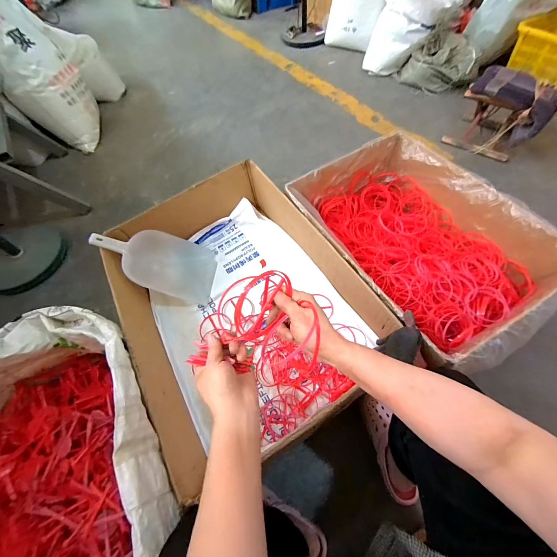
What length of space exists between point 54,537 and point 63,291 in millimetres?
770

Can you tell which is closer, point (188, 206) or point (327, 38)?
point (188, 206)

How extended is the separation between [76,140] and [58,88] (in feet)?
0.69

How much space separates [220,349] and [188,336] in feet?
1.32

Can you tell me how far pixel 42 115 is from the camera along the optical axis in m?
1.27

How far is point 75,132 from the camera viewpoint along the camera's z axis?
52.69 inches

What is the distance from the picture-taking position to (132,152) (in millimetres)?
1394

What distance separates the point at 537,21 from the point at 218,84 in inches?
63.13

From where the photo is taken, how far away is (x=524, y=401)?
758mm

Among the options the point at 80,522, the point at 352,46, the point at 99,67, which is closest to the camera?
the point at 80,522

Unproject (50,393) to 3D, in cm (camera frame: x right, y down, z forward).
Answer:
(-53.2, 26.8, 64.9)

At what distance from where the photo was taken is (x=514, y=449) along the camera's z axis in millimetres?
279

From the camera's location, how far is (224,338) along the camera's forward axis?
390 mm

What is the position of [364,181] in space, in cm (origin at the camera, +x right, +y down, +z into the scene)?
(27.9, -31.6, 90.2)

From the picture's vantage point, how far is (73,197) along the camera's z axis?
3.769ft

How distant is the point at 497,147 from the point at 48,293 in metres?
1.88

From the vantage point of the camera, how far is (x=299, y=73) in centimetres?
165.5

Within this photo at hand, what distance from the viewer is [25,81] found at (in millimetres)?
1179

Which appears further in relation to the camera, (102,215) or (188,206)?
(102,215)

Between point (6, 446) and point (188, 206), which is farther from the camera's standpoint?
point (188, 206)

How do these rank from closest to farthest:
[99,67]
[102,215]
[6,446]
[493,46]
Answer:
[6,446], [102,215], [493,46], [99,67]

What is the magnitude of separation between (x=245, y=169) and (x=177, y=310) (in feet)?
1.48

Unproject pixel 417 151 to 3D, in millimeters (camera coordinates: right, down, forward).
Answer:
(408, -373, 815)
